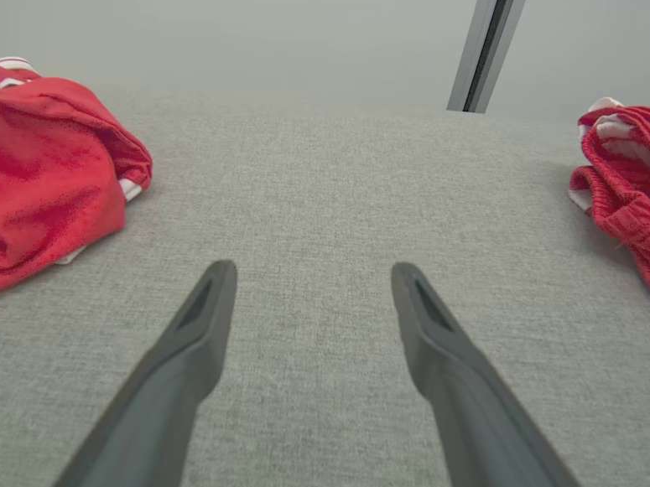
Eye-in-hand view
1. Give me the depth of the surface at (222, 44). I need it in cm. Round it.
65
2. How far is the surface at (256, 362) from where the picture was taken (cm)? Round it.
16
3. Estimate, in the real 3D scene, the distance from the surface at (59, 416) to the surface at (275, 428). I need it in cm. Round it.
8
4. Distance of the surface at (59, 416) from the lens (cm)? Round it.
14
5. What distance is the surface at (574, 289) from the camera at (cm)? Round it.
21
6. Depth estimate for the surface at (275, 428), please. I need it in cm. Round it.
15
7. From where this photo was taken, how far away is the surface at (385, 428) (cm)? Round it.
15
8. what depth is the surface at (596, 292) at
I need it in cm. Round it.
21
